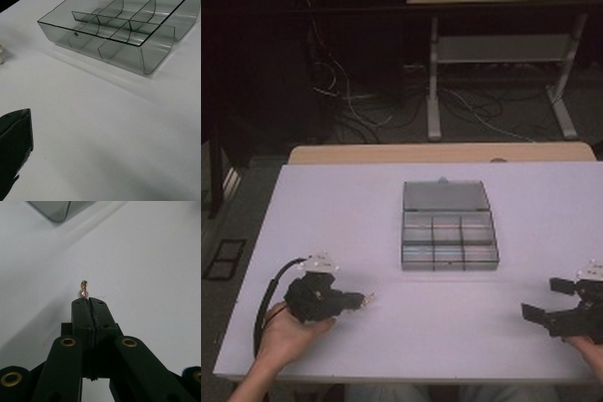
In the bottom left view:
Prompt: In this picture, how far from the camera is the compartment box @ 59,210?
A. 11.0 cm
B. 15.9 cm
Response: B

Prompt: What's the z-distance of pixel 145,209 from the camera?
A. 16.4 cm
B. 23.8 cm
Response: B

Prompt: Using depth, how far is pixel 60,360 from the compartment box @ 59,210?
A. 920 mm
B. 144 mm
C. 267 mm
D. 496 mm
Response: B

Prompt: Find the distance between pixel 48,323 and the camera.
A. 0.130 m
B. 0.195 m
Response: A

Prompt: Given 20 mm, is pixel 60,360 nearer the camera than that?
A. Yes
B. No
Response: B

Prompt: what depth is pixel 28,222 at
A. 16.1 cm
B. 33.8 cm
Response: A

